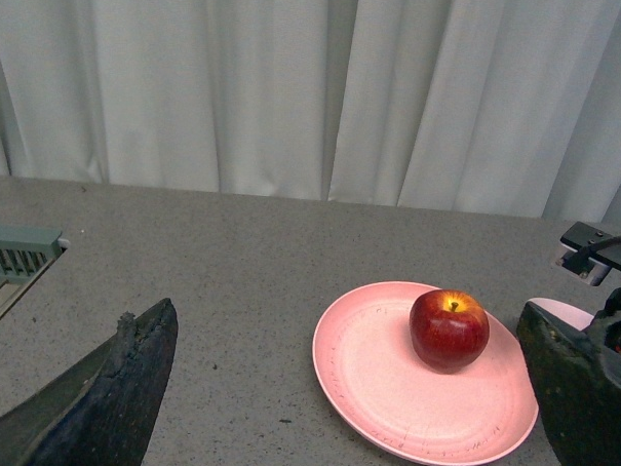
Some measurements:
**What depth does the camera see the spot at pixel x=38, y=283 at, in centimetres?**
Around 51.3 cm.

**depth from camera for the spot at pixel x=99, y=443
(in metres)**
About 0.068 m from the camera.

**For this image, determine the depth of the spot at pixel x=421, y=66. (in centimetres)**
I'd estimate 62.4 cm.

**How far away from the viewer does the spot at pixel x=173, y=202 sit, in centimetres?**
The camera is 70.4 cm from the spot at pixel x=173, y=202.

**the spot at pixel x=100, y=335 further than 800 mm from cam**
no

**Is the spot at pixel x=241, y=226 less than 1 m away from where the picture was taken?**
yes

